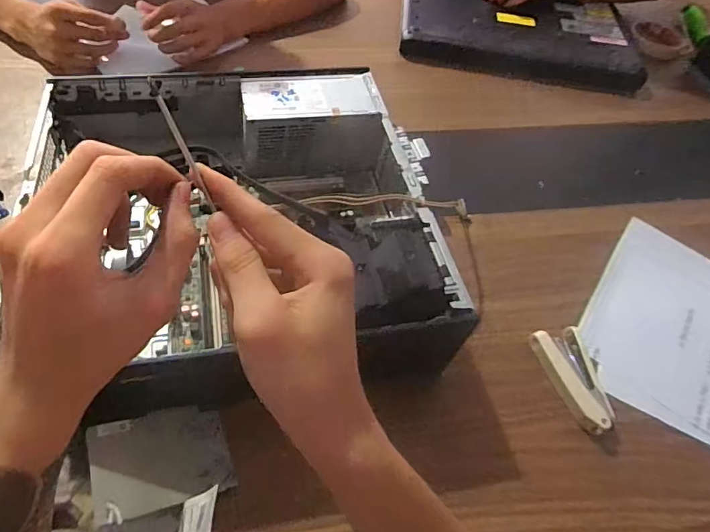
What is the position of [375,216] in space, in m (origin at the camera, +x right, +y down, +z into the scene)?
(0.019, -0.059, 0.571)

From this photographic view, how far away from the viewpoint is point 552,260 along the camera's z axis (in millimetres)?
654

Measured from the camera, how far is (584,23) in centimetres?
86.0

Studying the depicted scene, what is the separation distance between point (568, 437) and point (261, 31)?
0.672 metres

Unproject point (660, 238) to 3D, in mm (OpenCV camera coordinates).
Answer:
(359, -39, 652)

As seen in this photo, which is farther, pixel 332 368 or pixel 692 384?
pixel 692 384

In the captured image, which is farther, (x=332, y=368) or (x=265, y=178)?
(x=265, y=178)

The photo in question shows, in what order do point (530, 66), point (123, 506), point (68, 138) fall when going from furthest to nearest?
point (530, 66)
point (68, 138)
point (123, 506)

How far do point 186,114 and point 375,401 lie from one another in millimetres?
368

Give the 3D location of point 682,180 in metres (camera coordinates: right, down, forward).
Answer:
(0.463, -0.130, 0.774)

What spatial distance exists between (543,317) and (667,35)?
73.5 cm

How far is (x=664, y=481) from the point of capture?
0.496 m

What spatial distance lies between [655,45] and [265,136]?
78.1 cm

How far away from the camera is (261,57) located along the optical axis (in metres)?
0.746

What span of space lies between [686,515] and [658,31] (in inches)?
33.42

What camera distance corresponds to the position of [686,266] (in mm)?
640

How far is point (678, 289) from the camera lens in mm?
620

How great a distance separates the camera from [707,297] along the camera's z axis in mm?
618

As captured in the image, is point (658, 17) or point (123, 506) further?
point (658, 17)

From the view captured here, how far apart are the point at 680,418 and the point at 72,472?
54.0cm

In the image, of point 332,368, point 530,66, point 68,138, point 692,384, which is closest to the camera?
point 332,368

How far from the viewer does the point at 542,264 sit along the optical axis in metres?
0.656

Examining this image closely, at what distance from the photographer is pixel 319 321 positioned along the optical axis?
0.234 metres
